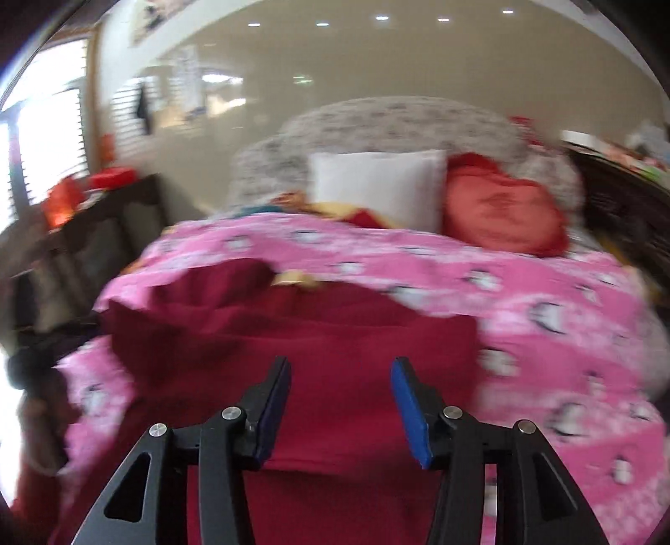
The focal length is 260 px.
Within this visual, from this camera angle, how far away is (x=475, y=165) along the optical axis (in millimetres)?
643

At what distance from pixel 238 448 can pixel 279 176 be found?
935 millimetres

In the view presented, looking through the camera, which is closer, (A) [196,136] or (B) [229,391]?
(B) [229,391]

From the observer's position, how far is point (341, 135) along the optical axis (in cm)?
74.6

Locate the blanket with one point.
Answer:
[545, 294]

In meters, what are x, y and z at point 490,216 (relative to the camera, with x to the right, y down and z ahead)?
(0.410, -0.215, 0.577)

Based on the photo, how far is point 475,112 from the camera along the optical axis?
23.65 inches

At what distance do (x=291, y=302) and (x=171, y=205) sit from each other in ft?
5.829

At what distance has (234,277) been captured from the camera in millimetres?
284

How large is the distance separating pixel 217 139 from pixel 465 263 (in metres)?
1.416

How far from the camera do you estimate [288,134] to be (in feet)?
2.653

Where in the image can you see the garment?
(335, 336)

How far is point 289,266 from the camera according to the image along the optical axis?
37.0 cm

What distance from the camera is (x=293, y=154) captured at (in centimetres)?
81.7

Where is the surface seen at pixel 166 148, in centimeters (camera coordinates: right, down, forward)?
(-112.9, -98.8, 122.1)

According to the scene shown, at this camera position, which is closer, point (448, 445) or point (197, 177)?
point (448, 445)

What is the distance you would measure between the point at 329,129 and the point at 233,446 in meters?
0.924

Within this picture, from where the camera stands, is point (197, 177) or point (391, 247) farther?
point (197, 177)

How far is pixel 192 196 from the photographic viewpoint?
1.404 meters
